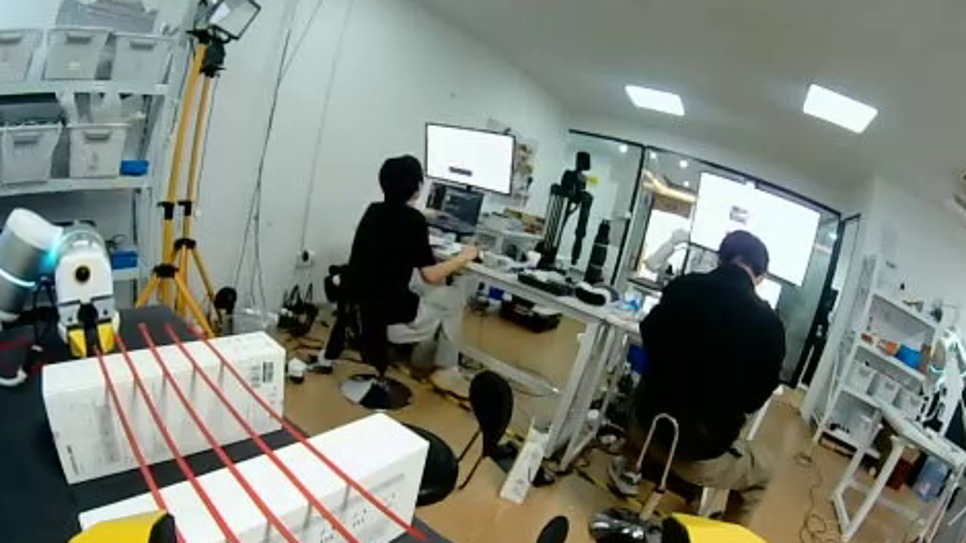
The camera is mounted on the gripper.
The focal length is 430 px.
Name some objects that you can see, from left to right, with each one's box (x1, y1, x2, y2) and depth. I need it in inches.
1. white rectangular box: [41, 333, 284, 483]; 12.8 in
2. white storage bin: [68, 123, 125, 179]; 50.6 in
3. white storage bin: [111, 33, 175, 84]; 50.3 in
4. computer monitor: [425, 123, 516, 195]; 93.5 in

